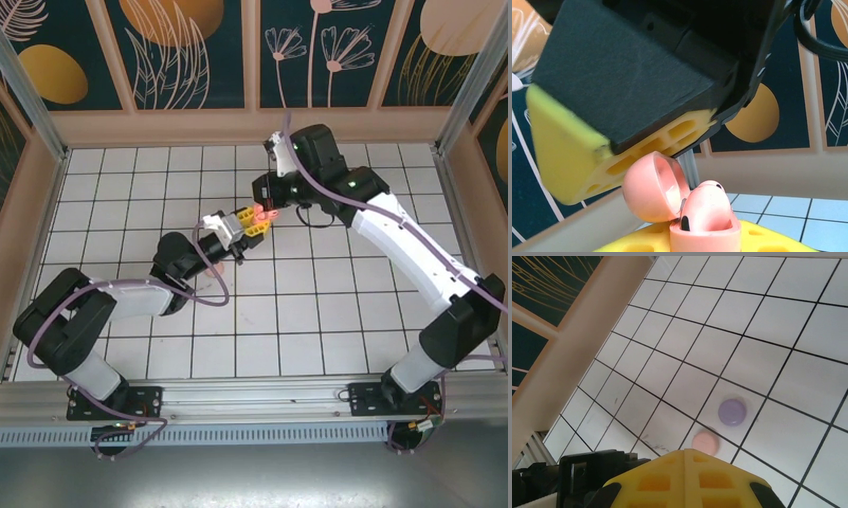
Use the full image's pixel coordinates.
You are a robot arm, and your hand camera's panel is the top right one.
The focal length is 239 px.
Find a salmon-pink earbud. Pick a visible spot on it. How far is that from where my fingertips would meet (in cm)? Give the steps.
Where the fingertips would meet: at (706, 232), depth: about 9.4 cm
Salmon-pink earbud: at (707, 207), depth: about 7.5 cm
Ahead = object depth - fingertip depth = 7.5 - 9.4 = -1.9 cm
Right of the fingertips: about 0.0 cm
Down from the fingertips: about -1.5 cm
Distance = sqrt(ahead^2 + right^2 + down^2) = sqrt((-1.9)^2 + 0.0^2 + (-1.5)^2) = 2.4 cm
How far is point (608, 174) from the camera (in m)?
0.078
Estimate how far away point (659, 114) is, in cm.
6.5
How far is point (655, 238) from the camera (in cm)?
7.7
